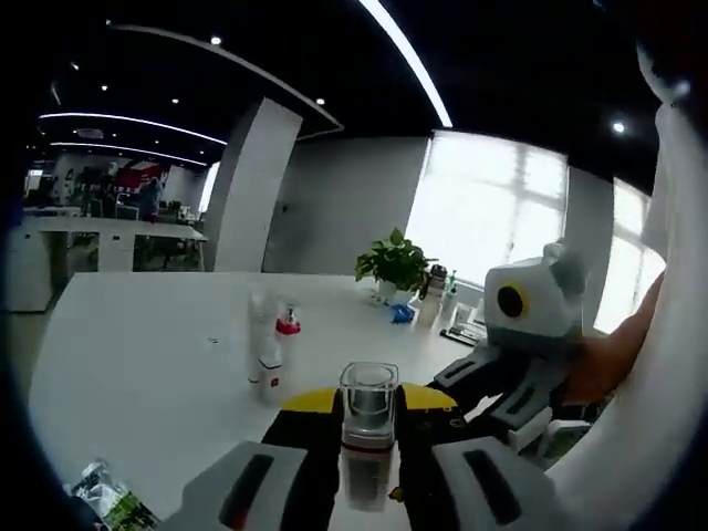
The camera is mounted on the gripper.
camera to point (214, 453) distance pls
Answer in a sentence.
Along the camera's viewing axis, point (214, 453) is 17 cm out.
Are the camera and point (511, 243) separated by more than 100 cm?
yes
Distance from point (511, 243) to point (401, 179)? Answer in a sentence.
From point (401, 179) to point (511, 243) it is 142 cm.
